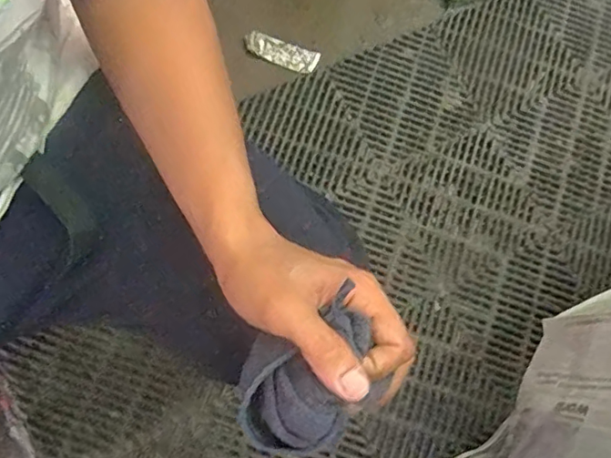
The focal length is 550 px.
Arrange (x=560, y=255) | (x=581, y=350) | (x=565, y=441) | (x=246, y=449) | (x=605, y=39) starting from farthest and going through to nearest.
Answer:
1. (x=605, y=39)
2. (x=560, y=255)
3. (x=246, y=449)
4. (x=581, y=350)
5. (x=565, y=441)

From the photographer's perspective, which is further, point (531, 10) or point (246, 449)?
point (531, 10)

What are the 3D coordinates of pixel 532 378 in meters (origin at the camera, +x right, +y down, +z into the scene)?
(0.257, 0.169, 0.623)

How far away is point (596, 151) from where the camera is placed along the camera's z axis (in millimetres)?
889

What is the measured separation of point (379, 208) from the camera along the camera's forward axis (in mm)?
839

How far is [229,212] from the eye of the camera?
36.2 cm

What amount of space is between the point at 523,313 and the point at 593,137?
0.320 metres

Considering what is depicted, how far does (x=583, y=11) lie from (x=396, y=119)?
1.317 feet

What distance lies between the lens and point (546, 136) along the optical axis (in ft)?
2.908

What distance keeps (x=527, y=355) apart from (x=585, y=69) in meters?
0.481

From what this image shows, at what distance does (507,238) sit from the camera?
2.781ft

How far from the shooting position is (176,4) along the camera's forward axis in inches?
15.14

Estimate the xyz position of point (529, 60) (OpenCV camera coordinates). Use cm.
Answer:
(37.5, -28.2, 91.6)

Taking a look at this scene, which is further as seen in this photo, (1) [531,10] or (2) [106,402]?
(1) [531,10]

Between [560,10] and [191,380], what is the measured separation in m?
0.851

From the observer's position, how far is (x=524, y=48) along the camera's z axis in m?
0.922

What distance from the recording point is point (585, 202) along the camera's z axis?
0.876 metres

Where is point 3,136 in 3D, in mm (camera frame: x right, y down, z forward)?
(-223, -68, 400)

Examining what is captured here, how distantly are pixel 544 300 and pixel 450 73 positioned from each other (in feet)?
1.271

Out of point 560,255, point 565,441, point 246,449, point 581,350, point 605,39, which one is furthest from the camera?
point 605,39

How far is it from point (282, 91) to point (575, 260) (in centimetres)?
52.6

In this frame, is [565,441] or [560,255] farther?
[560,255]

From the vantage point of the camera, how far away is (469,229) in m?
0.848
